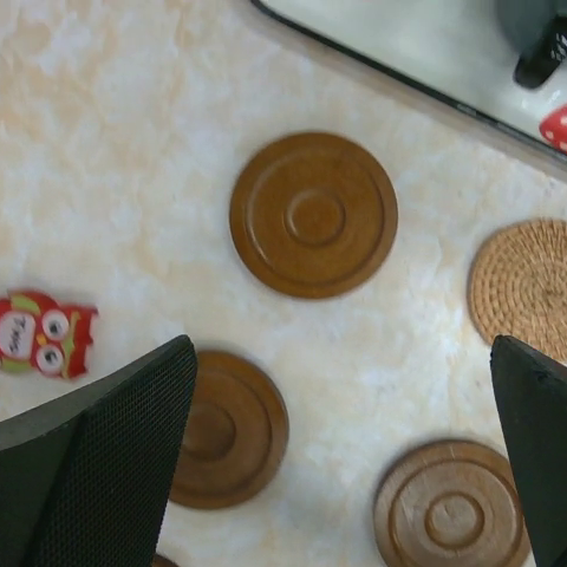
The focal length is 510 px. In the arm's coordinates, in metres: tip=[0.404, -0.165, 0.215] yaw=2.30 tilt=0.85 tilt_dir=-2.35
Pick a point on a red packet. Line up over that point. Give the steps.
Red packet: at (37, 333)
Going straight down, the gripper lands at: (362, 307)
Error right in the picture ≈ -0.211 m
Error up in the picture ≈ -0.018 m
Picture right, in the arm's axes = (cos(yaw), sin(yaw)) = (cos(2.30), sin(2.30)) = (-0.666, 0.746)
Picture up, in the arm's axes = (-sin(yaw), cos(yaw)) = (-0.746, -0.666)
Move = error right * picture right + error up * picture up = -0.211 * (-0.666, 0.746) + (-0.018) * (-0.746, -0.666) = (0.154, -0.145) m
Target = tip + move = (0.404, -0.165) + (0.154, -0.145) = (0.558, -0.310) m
Length of the move = sqrt(0.154^2 + (-0.145)^2) = 0.212 m
Lined up already (within 0.02 m)? 0.212 >= 0.02, so no
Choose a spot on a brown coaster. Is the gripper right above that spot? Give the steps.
Brown coaster: at (314, 200)
Going straight down, the gripper lands at: (362, 307)
Error right in the picture ≈ -0.031 m
Error up in the picture ≈ 0.071 m
Picture right, in the arm's axes = (cos(yaw), sin(yaw)) = (cos(2.30), sin(2.30)) = (-0.666, 0.746)
Picture up, in the arm's axes = (-sin(yaw), cos(yaw)) = (-0.746, -0.666)
Move = error right * picture right + error up * picture up = -0.031 * (-0.666, 0.746) + 0.071 * (-0.746, -0.666) = (-0.032, -0.070) m
Target = tip + move = (0.404, -0.165) + (-0.032, -0.070) = (0.372, -0.235) m
Length of the move = sqrt((-0.032)^2 + (-0.070)^2) = 0.077 m
Lined up (within 0.02 m)? 0.077 >= 0.02, so no
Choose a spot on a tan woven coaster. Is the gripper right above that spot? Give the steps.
Tan woven coaster: at (545, 282)
Going straight down, the gripper lands at: (362, 307)
Error right in the picture ≈ 0.121 m
Error up in the picture ≈ 0.017 m
Picture right, in the arm's axes = (cos(yaw), sin(yaw)) = (cos(2.30), sin(2.30)) = (-0.666, 0.746)
Picture up, in the arm's axes = (-sin(yaw), cos(yaw)) = (-0.746, -0.666)
Move = error right * picture right + error up * picture up = 0.121 * (-0.666, 0.746) + 0.017 * (-0.746, -0.666) = (-0.093, 0.079) m
Target = tip + move = (0.404, -0.165) + (-0.093, 0.079) = (0.311, -0.086) m
Length of the move = sqrt((-0.093)^2 + 0.079^2) = 0.122 m
Lined up (within 0.02 m)? 0.122 >= 0.02, so no
